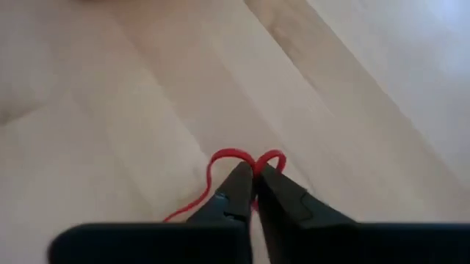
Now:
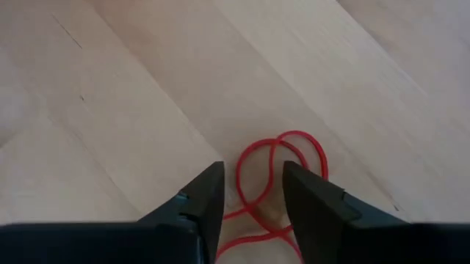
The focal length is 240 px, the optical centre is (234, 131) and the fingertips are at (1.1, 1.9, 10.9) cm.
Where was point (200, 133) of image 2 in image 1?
[189, 131]
